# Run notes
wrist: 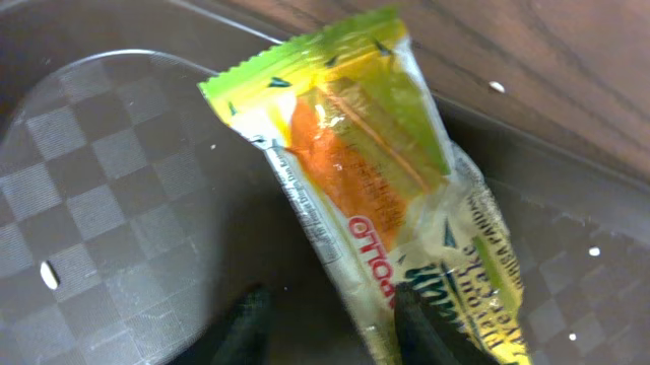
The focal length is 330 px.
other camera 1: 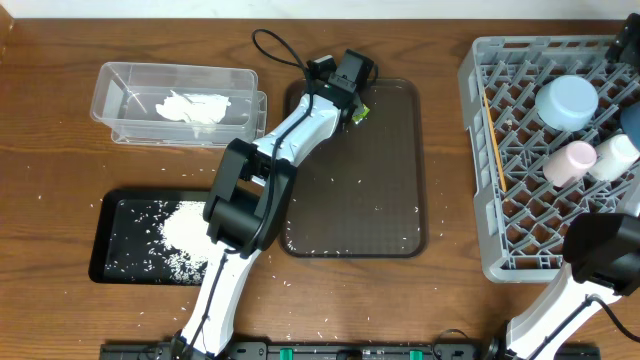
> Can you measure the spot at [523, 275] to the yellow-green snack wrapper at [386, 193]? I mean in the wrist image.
7.0 centimetres
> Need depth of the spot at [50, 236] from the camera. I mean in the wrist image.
9.2 centimetres
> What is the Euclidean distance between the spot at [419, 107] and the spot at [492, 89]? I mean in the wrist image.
5.4 centimetres
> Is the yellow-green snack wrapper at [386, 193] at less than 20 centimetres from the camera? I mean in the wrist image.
yes
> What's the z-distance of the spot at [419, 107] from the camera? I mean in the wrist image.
9.1 centimetres
